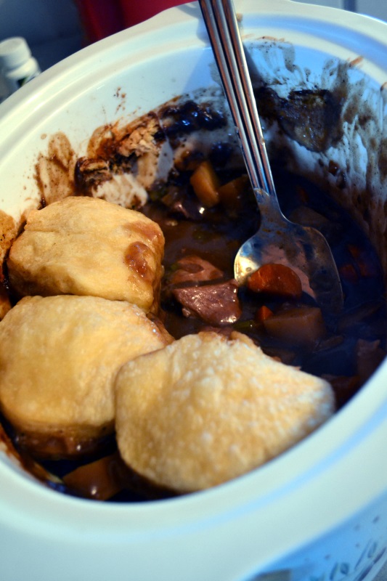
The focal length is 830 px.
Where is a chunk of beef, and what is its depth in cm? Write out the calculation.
Pixel: (210, 302)
Edge pixels: (174, 297), (239, 306)
Span in the image = sqrt((239 - 174)^2 + (306 - 297)^2) = 66 px
Real span ≈ 3.2 cm
Depth = focal length * real span / span in the image = 830 * 3.2 / 66 = 40.2 cm
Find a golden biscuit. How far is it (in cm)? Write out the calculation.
Pixel: (211, 410)
Edge pixels: (117, 423), (333, 395)
Span in the image = sqrt((333 - 117)^2 + (423 - 395)^2) = 218 px
Real span ≈ 8.0 cm
Depth = focal length * real span / span in the image = 830 * 8.0 / 218 = 30.5 cm
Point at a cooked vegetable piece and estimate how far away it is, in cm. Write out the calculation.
Pixel: (297, 325)
Edge pixels: (263, 324), (324, 326)
Span in the image = sqrt((324 - 263)^2 + (326 - 324)^2) = 61 px
Real span ≈ 2.8 cm
Depth = focal length * real span / span in the image = 830 * 2.8 / 61 = 38.1 cm
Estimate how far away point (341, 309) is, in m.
0.393
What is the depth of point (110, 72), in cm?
41.3
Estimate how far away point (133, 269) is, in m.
0.383
